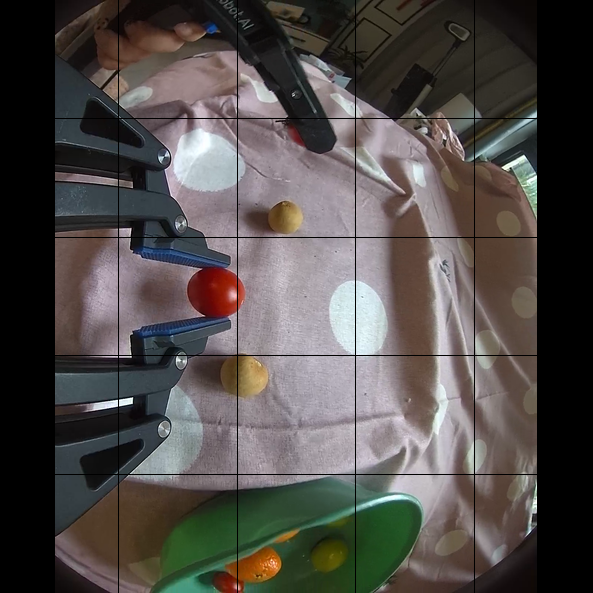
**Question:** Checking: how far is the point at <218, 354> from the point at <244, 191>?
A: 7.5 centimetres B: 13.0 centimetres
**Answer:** B

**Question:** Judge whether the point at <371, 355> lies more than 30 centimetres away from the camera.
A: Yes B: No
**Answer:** B

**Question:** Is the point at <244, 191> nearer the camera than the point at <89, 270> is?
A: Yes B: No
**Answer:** B

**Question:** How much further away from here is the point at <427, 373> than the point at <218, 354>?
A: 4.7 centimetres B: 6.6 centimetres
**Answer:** A

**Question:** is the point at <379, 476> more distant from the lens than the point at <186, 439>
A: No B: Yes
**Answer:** B

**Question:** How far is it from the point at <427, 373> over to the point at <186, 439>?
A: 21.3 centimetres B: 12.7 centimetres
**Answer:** A

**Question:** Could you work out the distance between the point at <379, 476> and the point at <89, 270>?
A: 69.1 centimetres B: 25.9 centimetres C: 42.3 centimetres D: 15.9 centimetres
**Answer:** B

